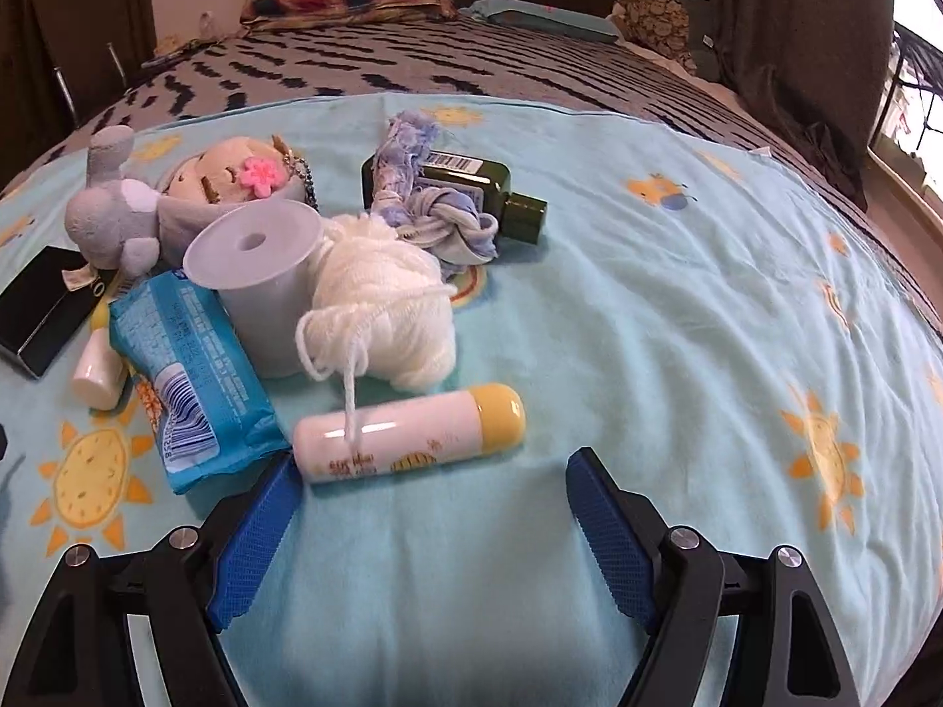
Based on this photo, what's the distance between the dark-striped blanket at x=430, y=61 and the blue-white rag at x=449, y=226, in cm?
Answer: Just about 51.8 cm.
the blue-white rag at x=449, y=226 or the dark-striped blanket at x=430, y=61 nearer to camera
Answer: The closer one is the blue-white rag.
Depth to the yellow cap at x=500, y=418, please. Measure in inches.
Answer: It's about 4.4 in away.
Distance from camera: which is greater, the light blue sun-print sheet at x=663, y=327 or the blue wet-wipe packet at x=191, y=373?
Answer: That's the light blue sun-print sheet.
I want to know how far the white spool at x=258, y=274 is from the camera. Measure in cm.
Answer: It's about 11.2 cm away.
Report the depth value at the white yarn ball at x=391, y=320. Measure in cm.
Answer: Depth: 11.1 cm.
